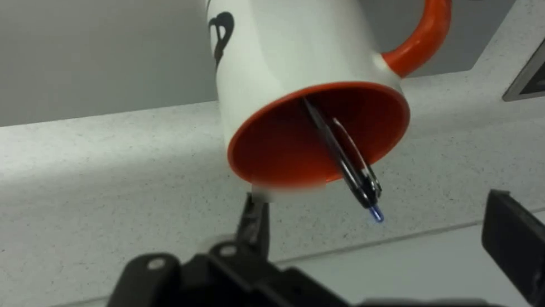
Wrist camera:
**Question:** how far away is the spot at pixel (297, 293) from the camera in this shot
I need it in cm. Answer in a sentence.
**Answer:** The camera sees the spot at pixel (297, 293) at a depth of 9.0 centimetres.

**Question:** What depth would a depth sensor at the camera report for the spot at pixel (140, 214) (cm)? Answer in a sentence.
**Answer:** The spot at pixel (140, 214) is at a depth of 39.8 centimetres.

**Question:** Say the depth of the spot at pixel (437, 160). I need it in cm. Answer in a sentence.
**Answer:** The spot at pixel (437, 160) has a depth from the camera of 42.1 centimetres.

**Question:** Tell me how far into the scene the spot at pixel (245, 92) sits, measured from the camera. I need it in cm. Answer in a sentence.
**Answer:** The spot at pixel (245, 92) has a depth from the camera of 16.5 centimetres.

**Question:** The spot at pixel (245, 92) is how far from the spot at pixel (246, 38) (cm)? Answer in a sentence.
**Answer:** Measured point to point, the spot at pixel (246, 38) and the spot at pixel (245, 92) are 2.6 centimetres apart.

